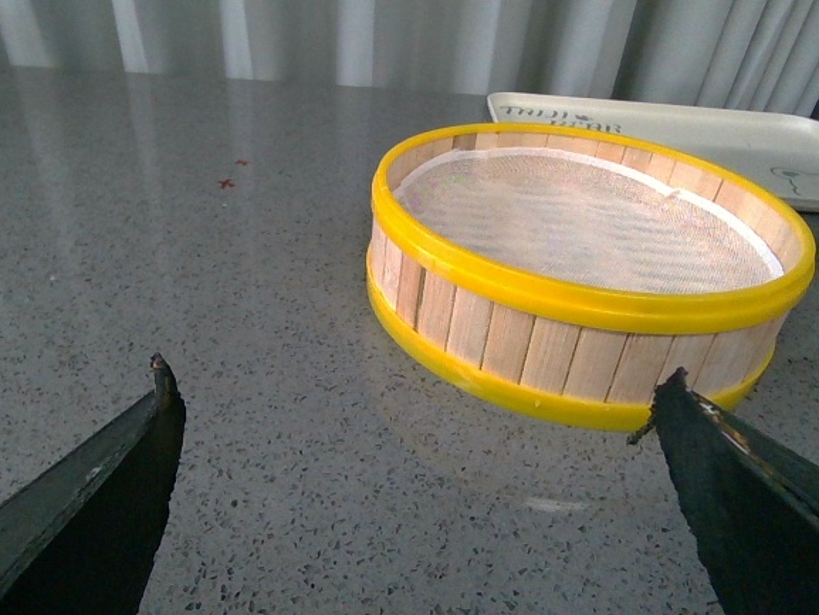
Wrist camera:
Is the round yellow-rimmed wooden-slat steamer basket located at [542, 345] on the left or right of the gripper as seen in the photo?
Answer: Right!
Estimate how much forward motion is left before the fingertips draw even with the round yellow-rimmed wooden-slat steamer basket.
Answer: Close to 107 mm.
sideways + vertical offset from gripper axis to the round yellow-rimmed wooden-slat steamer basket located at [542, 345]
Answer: It's 63 mm right and 66 mm down in the gripper's frame.
